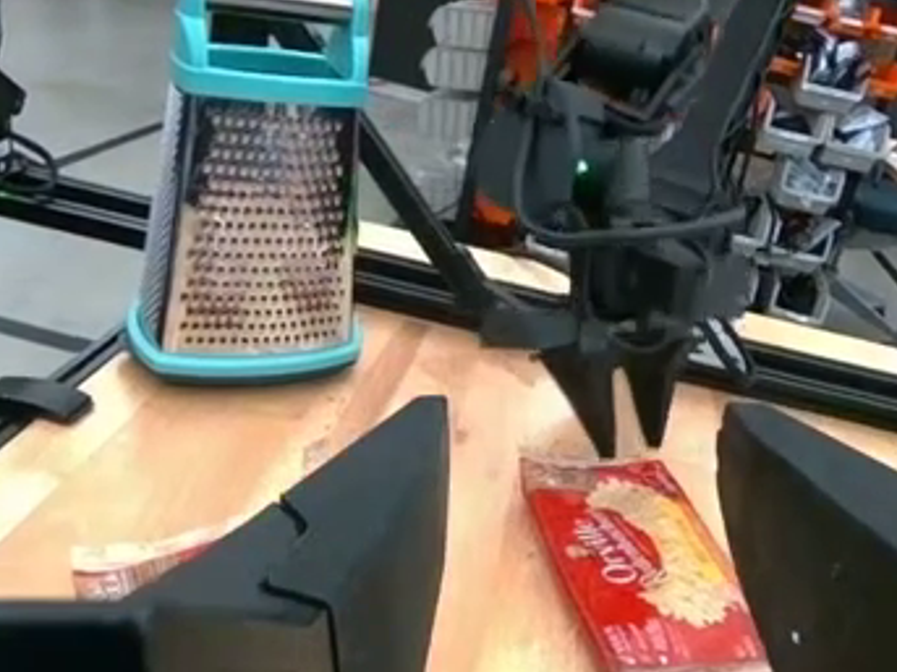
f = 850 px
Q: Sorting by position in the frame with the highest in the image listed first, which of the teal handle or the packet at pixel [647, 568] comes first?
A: the teal handle
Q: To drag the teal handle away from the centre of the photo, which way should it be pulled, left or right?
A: left
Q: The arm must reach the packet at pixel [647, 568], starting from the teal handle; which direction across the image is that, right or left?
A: right
